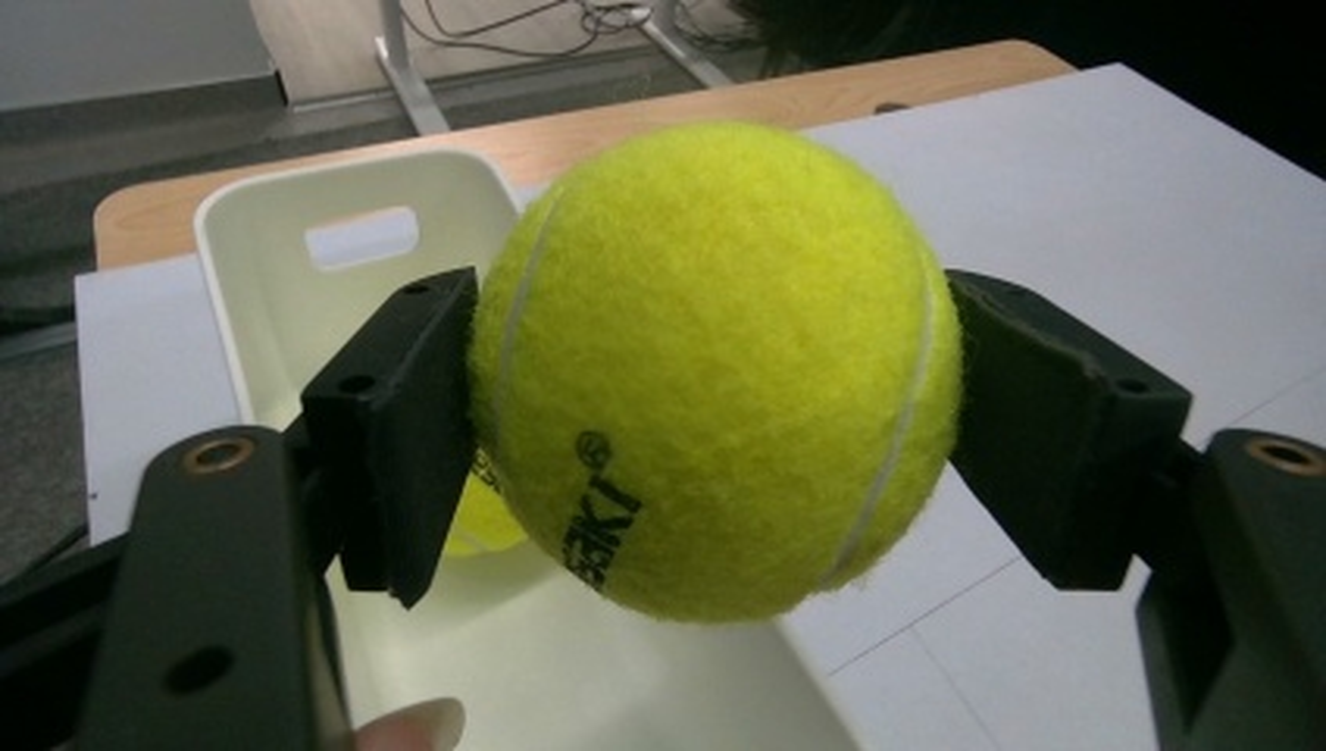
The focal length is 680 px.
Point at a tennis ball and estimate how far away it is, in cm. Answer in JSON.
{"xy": [714, 352], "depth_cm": 6.1}
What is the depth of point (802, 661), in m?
0.15
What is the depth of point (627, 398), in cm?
6.2
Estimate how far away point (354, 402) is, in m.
0.07
